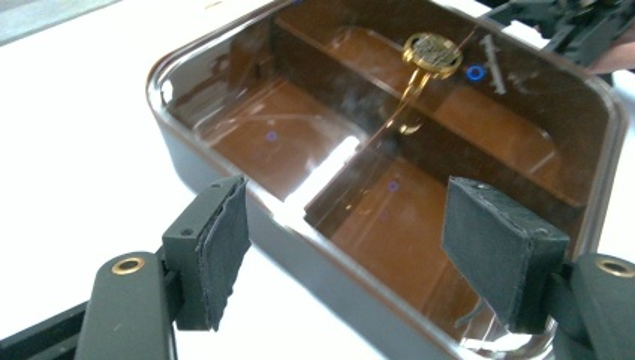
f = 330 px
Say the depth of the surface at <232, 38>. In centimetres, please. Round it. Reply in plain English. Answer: About 23 cm.
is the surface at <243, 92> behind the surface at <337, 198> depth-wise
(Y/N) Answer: Y
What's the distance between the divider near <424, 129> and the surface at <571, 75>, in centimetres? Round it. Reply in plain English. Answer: That's roughly 14 cm.
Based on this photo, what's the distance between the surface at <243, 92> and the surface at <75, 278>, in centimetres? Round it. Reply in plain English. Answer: ~17 cm
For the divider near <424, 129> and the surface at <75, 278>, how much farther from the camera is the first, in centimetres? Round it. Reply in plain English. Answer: by 5 cm
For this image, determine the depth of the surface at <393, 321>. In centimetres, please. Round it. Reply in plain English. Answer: It's 14 cm away.
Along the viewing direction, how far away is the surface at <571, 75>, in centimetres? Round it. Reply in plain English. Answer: About 26 cm.
